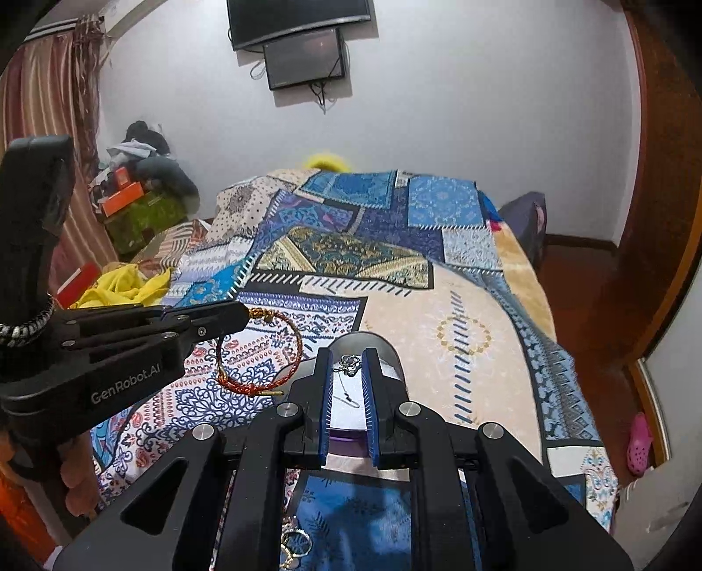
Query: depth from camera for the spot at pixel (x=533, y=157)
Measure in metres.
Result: 1.085 m.
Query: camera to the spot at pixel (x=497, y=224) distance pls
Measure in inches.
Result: 22.3 in.
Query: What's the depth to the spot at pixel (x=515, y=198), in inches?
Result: 50.0 in.
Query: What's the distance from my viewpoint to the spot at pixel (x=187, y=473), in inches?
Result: 1.9 in.
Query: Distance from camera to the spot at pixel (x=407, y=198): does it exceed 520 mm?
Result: Yep.
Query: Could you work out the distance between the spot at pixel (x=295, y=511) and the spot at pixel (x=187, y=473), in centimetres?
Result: 13.0 cm.
